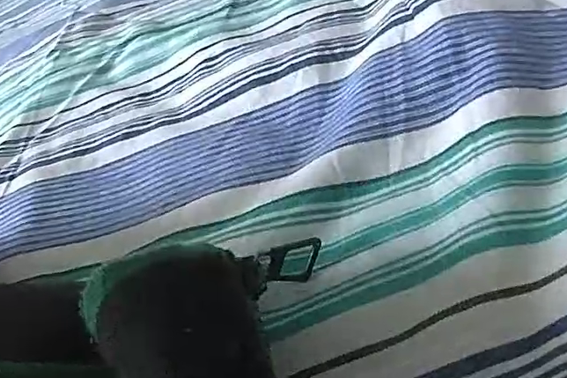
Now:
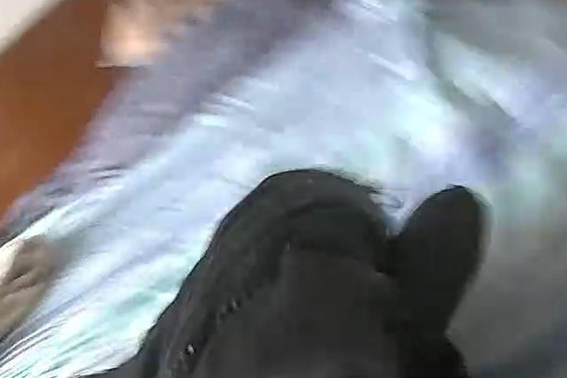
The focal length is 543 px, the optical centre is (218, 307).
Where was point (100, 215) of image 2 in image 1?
out of view
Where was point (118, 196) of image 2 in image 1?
out of view
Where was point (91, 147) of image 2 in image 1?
out of view
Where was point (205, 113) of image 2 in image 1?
out of view
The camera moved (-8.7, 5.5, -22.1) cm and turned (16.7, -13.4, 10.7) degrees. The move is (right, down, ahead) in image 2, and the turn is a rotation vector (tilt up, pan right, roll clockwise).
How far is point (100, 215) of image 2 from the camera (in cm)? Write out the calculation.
In image 1: out of view, so can't triangulate
Depth by eye ≈ 117.3 cm
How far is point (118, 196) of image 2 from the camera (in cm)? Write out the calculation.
In image 1: out of view, so can't triangulate
Depth by eye ≈ 120.3 cm
